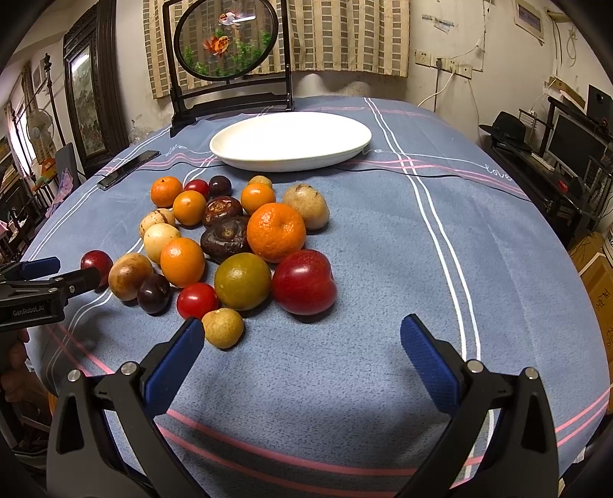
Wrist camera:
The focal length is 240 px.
what is distance of the stand near (230, 58) to the camera
Tell me briefly.
Answer: Somewhere near 45.7 cm.
Is the red plum near (305, 282) set back farther from the camera than the black phone near (128, 169)?
Answer: No.
Could you check if the small tan fruit near (222, 328) is closer to the camera than 5.8 cm?
Answer: No.
From the camera's point of view, which is nearer: the green-orange citrus near (242, 282) or the empty white oval plate near (291, 140)? Tell me briefly.
Answer: The green-orange citrus, by the look of it.
At what distance from the camera does pixel (419, 210) appear? Tell me briefly.
Answer: 22.7 cm or so.
Distance of the empty white oval plate near (291, 140) relative to the red plum near (305, 282)? Tell me briefly.
Answer: Best guess: 31.9 cm.
How far does the small tan fruit near (222, 328) sit from the stand near (230, 58)? Tell me briefly.
Answer: Somewhere around 67.0 cm.
